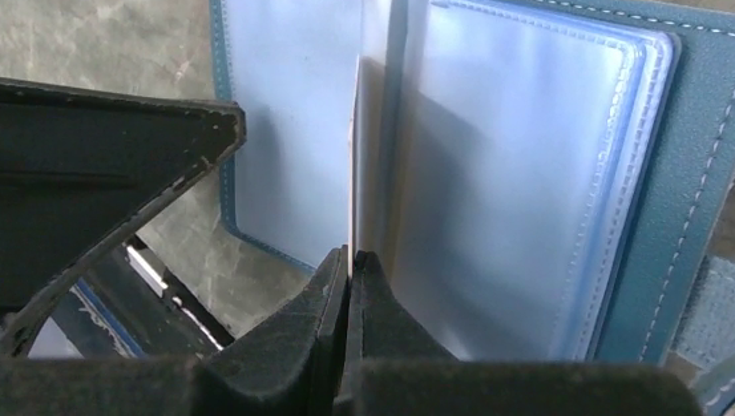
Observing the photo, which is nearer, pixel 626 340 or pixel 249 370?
pixel 249 370

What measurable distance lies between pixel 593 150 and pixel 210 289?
17.9 cm

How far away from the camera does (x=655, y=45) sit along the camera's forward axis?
107mm

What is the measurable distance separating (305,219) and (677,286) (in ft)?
0.360

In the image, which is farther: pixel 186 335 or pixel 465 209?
pixel 186 335

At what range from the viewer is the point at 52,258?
155mm

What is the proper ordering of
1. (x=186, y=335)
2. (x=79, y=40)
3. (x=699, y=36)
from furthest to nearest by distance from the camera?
(x=186, y=335)
(x=79, y=40)
(x=699, y=36)

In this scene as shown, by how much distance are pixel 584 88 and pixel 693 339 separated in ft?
0.197

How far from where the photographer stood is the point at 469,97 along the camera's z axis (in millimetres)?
136

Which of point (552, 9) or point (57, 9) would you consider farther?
point (57, 9)

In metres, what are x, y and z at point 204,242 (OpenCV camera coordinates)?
(-0.068, 0.014, 0.242)

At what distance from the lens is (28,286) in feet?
0.501

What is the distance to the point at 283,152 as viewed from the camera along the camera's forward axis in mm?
183

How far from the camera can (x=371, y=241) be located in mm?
160

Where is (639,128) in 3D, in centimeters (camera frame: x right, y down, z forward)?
(5.4, -1.6, 11.3)

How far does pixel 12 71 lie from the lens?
0.994ft

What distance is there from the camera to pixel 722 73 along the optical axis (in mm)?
104

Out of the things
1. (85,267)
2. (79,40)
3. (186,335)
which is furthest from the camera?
(186,335)

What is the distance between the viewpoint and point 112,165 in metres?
0.161

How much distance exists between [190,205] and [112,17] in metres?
0.081

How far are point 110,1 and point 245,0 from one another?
88 millimetres

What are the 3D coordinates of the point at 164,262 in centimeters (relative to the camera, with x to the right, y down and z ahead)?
(-9.4, 2.5, 26.8)

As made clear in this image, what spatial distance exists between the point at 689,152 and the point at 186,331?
23.0 centimetres
